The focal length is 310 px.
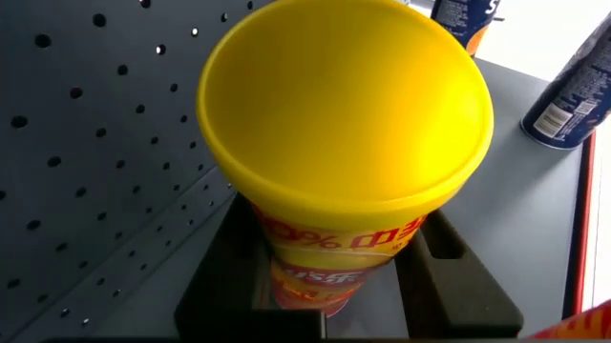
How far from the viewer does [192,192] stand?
10.19 inches

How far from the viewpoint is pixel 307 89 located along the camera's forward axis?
6.6 cm

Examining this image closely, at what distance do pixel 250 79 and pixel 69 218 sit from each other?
179 mm

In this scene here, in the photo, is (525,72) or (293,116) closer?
(293,116)

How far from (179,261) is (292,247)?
22.3 centimetres

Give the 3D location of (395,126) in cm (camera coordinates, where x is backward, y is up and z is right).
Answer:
(-6.3, 1.0, 1.8)

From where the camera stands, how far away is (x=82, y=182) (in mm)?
180

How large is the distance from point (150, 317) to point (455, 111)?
0.258 meters

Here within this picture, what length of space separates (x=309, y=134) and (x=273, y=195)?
14mm

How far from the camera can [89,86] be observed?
164mm

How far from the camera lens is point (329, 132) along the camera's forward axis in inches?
2.43

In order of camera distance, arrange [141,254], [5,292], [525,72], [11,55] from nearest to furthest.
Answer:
[11,55]
[5,292]
[141,254]
[525,72]

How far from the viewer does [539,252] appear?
274 millimetres

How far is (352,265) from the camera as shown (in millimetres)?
82

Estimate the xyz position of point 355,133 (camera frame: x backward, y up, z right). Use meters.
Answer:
(-0.062, 0.009, 0.010)

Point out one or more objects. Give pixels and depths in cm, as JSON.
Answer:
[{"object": "yellow lid", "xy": [345, 113], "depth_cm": 6.4}]

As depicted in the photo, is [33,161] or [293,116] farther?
[33,161]

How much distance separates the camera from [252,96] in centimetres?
6.5
